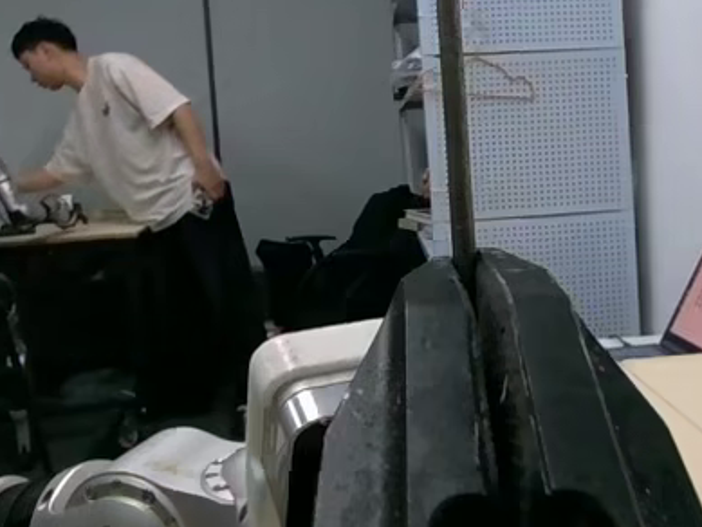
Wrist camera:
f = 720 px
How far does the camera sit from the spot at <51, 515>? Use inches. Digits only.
10
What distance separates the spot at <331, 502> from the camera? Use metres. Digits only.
0.06
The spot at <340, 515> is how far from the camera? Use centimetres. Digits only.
6
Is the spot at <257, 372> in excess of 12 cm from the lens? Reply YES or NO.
YES.
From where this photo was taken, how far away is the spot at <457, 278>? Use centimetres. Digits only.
9
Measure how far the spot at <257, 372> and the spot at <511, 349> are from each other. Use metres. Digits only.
0.10
